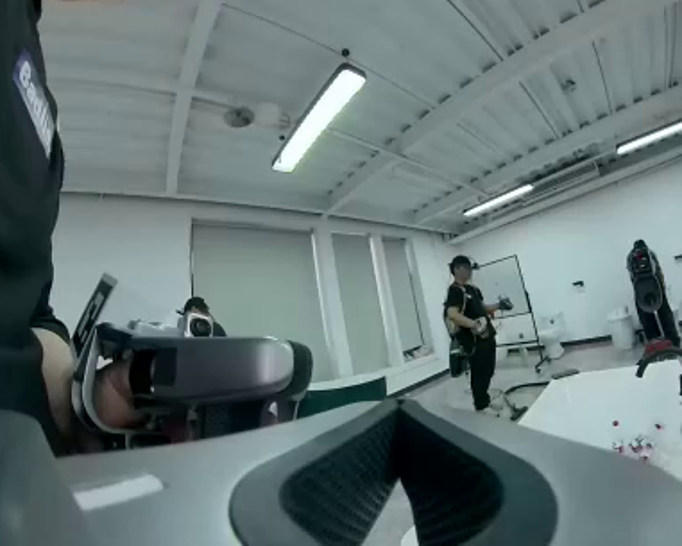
Query: How much distance separates the camera from the spot at (489, 77)?
Result: 1.69 m
Query: What is the direct line distance between the spot at (321, 290) and the spot at (489, 77)?
Result: 3.22 m
Query: what is distance of the spot at (582, 290) to the camera
Result: 3.44 m
Query: From this vantage point, how far off is the spot at (321, 290)?
Result: 3.90 m
Query: Looking at this photo, would you say the spot at (570, 337) is nearer to the camera than the spot at (401, 95)?
Result: No
Query: how far apart the spot at (570, 337) and the spot at (562, 79)
Result: 4.16 m
Query: Measure the straight-line distance from the spot at (247, 298) to the spot at (582, 290).
Result: 5.23 m
